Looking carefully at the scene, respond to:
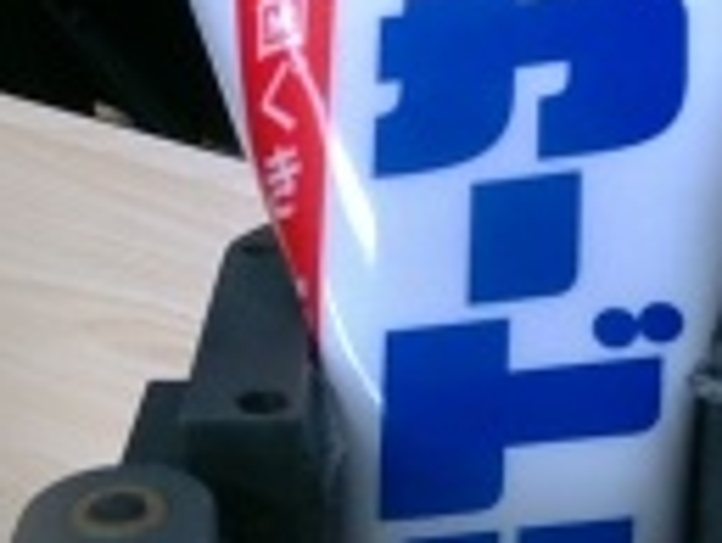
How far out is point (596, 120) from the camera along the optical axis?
0.077m

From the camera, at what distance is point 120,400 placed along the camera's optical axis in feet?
1.377

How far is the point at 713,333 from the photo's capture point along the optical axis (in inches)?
3.28

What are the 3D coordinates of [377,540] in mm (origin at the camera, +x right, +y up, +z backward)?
(1, -18, -84)

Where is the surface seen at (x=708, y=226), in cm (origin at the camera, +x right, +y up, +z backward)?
(2.3, 0.3, -7.9)

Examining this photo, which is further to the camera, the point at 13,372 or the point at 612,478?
the point at 13,372

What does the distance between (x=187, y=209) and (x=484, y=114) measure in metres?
0.437

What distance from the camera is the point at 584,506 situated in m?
0.084

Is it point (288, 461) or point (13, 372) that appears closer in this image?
point (288, 461)

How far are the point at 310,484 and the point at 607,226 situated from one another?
2.5 cm

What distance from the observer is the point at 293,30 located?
7.6 centimetres

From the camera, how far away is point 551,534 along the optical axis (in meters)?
0.084

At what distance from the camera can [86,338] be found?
0.448m

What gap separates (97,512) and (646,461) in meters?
0.037

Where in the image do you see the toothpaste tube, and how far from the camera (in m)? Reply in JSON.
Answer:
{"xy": [528, 495], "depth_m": 0.084}

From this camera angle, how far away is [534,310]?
0.080 metres
